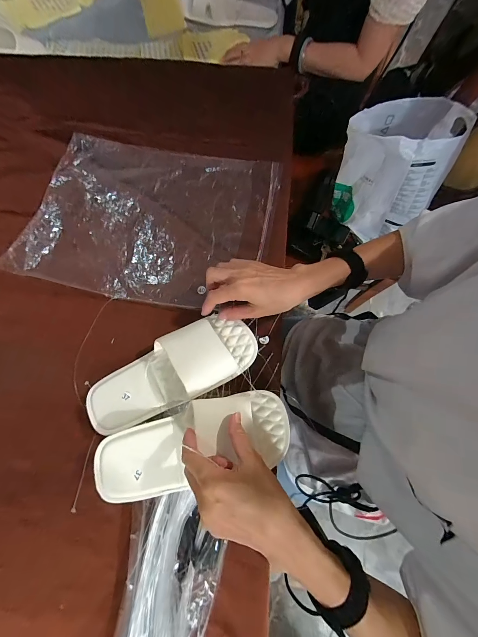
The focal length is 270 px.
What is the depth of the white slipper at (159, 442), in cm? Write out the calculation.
Opposite edges: (92, 469), (289, 419)
Real size parallel to the image plane ≈ 24.2 cm
Apparent size = √((289 − 92)² + (469 − 419)²) = 203 px
Distance = focal length × real size ÷ apparent size = 270 × 24.2 ÷ 203 = 32.2 cm
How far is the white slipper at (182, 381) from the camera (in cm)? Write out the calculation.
Opposite edges: (86, 411), (253, 334)
Real size parallel to the image plane ≈ 24.3 cm
Apparent size = √((253 − 86)² + (411 − 334)²) = 184 px
Distance = focal length × real size ÷ apparent size = 270 × 24.3 ÷ 184 = 35.7 cm
